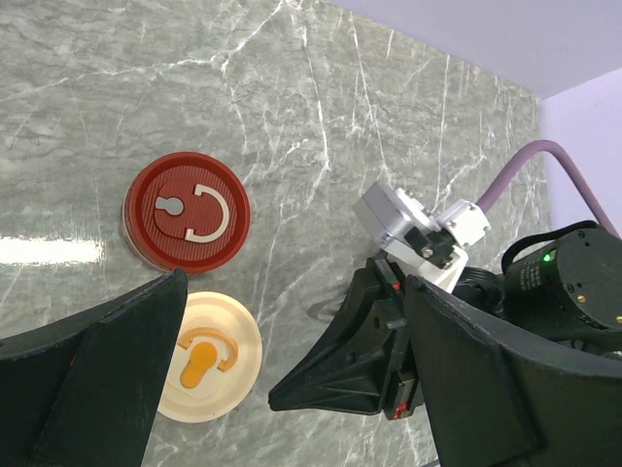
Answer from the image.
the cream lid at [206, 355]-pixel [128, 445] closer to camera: pixel [128, 445]
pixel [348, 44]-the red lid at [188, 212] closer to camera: the red lid at [188, 212]
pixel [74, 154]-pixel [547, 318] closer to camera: pixel [547, 318]
